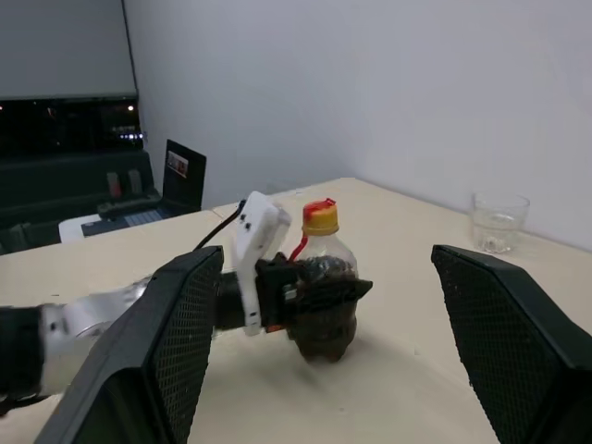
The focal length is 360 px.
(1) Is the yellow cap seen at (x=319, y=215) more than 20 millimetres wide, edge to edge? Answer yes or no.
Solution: yes
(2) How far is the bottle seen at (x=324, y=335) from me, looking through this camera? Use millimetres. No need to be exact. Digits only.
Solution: 326
